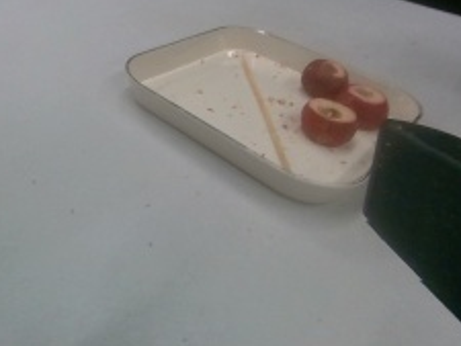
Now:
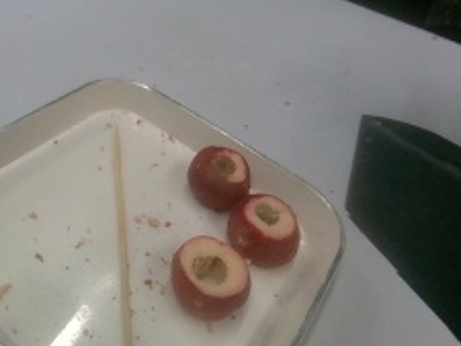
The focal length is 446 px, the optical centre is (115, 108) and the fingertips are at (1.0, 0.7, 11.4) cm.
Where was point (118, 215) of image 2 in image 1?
[256, 97]
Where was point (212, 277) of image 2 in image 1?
[332, 115]
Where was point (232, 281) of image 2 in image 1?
[345, 118]
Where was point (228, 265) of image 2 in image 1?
[341, 112]
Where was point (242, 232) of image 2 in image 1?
[347, 102]
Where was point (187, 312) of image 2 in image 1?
[314, 142]
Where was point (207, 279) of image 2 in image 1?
[329, 115]
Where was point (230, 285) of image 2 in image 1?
[345, 119]
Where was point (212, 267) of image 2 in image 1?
[330, 111]
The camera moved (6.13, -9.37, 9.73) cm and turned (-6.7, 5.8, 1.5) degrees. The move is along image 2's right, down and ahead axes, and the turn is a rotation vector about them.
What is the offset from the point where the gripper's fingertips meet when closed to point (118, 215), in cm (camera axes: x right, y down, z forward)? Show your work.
In image 1: (256, 97)
Lens distortion: small
With the camera's turn undone = (256, 97) rotated by (6.7, -5.8, -1.5) degrees = (208, 42)
Shift in y = 42 - 215 = -173 px
Pixels from centre = 42 - 108 = -66 px
Depth = (focal length × move down - pixels from centre × move ahead) / shift = (446 × (-9.37) - (-66) × 9.73) / (-173) = (-4179.02 - (-642.18)) / (-173) = -3536.84 / (-173) = 20.4 cm
Right of the camera = (x - centre x) × depth / focal length = (118 - 115) × 20.4 / 446 = 0.1 cm
Down from the camera = (y - centre y) × depth / focal length = (215 - 108) × 20.4 / 446 = 4.9 cm
From the fingertips = (right, down, depth) - fingertips = (0.1, 4.9, 20.4) - (1.0, 0.7, 11.4) = (-0.9, 4.2, 9.0) cm
Would closing now pinch that exact spot? no
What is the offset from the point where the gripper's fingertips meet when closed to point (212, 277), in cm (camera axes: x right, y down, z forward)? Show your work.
In image 1: (332, 115)
Lens distortion: small
With the camera's turn undone = (332, 115) rotated by (6.7, -5.8, -1.5) degrees = (279, 59)
Shift in y = 59 - 277 = -218 px
Pixels from centre = 59 - 108 = -49 px
Depth = (focal length × move down - pixels from centre × move ahead) / shift = (446 × (-9.37) - (-49) × 9.73) / (-218) = (-4179.02 - (-476.77)) / (-218) = -3702.25 / (-218) = 17.0 cm
Right of the camera = (x - centre x) × depth / focal length = (212 - 115) × 17.0 / 446 = 3.7 cm
Down from the camera = (y - centre y) × depth / focal length = (277 - 108) × 17.0 / 446 = 6.4 cm
From the fingertips = (right, down, depth) - fingertips = (3.7, 6.4, 17.0) - (1.0, 0.7, 11.4) = (2.7, 5.7, 5.6) cm
Would closing now pinch that exact spot? no
